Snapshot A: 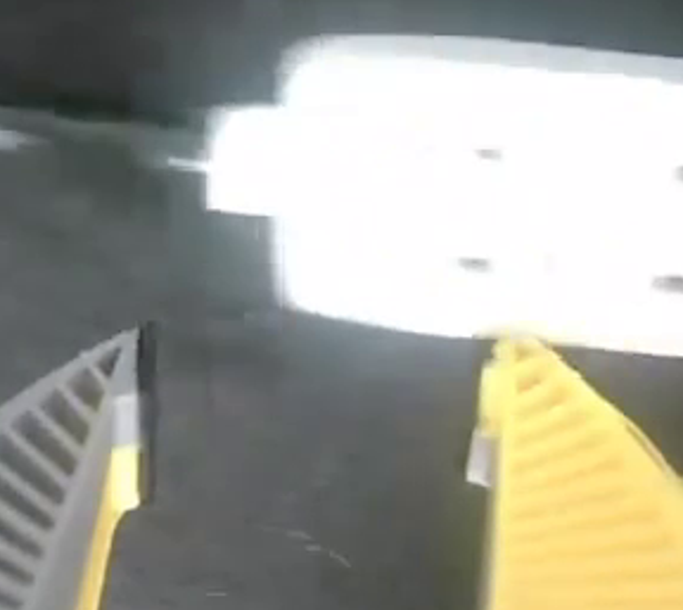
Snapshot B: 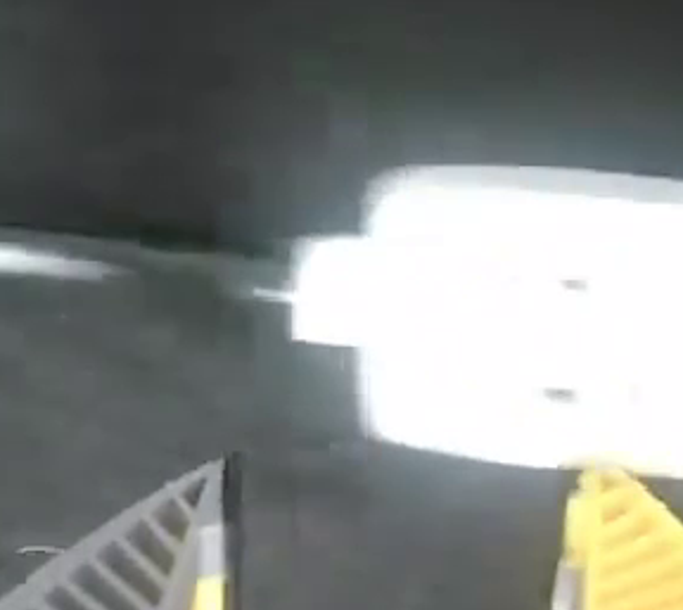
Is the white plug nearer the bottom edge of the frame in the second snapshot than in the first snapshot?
Yes.
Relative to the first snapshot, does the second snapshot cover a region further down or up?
Up.
